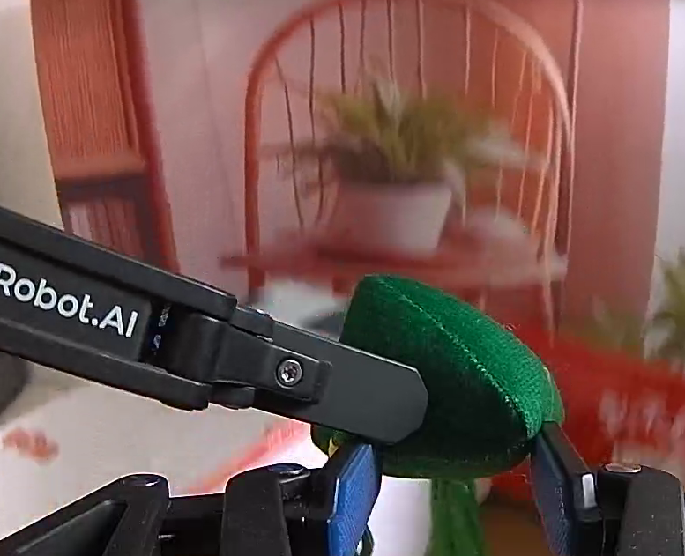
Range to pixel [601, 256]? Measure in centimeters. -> 79.5
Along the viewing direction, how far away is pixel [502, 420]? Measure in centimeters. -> 13.6
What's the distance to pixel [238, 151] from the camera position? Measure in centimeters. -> 85.4
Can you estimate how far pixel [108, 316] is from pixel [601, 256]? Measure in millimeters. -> 769
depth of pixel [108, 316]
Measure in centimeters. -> 12.4
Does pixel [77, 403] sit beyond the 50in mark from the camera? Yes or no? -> No
